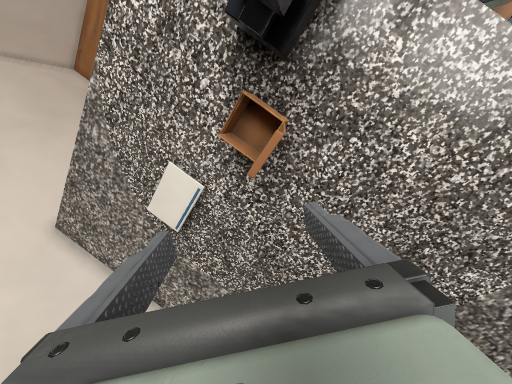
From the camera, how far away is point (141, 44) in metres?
0.402

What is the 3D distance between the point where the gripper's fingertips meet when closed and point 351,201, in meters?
0.286

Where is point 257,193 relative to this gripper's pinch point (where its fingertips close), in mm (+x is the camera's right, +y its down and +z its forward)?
(17, -29, 257)

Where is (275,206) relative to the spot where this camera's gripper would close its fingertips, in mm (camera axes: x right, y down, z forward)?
(53, -3, 257)

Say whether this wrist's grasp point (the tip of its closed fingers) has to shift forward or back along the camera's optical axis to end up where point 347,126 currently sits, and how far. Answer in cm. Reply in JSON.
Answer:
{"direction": "forward", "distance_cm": 17.8}

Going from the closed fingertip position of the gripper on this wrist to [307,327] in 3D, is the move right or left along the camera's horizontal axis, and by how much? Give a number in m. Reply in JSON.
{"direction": "right", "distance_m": 0.026}

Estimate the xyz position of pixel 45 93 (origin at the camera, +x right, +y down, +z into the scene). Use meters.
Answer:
(-1.060, -0.496, 1.102)

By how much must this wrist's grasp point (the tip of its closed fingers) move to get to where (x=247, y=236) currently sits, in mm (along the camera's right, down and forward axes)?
(-5, 66, 297)

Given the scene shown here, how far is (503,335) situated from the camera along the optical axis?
0.406 meters

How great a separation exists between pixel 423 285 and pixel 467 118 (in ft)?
1.231

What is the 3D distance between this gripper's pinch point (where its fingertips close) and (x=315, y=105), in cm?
27.5

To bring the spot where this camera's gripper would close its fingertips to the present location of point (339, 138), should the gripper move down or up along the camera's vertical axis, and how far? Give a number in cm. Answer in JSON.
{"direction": "up", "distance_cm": 12.2}

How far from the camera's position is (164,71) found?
40.8 centimetres

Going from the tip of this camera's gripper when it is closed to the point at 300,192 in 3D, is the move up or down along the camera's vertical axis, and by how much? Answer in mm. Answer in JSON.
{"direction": "up", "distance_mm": 31}

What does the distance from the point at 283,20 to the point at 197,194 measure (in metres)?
0.326

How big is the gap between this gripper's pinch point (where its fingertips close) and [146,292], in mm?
79

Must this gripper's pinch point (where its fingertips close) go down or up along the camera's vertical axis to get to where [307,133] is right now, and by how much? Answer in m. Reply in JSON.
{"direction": "up", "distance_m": 0.133}

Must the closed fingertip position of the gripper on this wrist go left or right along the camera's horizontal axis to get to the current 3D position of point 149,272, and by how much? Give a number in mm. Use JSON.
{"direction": "left", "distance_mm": 52}

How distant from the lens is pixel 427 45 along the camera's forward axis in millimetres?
303

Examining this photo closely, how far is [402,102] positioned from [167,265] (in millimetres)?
383
